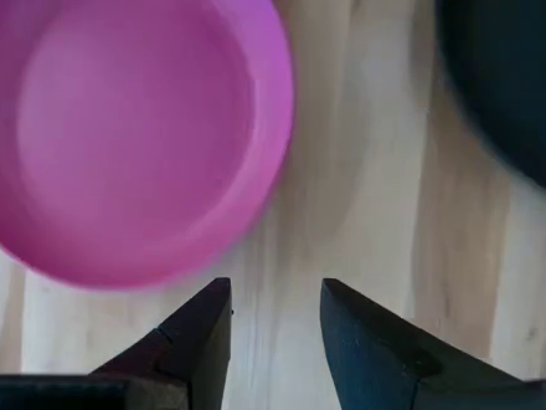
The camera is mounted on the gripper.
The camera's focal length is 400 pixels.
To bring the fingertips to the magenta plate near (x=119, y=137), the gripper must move 82 millimeters left, 26 millimeters up and 134 millimeters forward.
